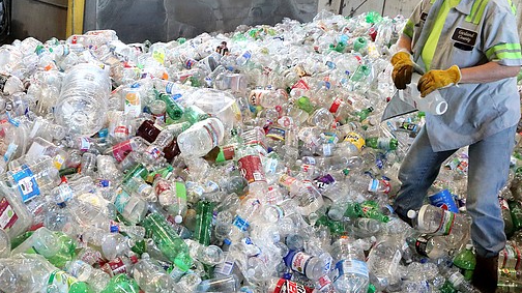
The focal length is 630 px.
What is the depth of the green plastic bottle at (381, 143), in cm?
400.0
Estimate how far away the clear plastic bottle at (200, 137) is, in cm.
332.0
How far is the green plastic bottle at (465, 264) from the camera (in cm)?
327.3
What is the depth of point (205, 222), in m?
2.883
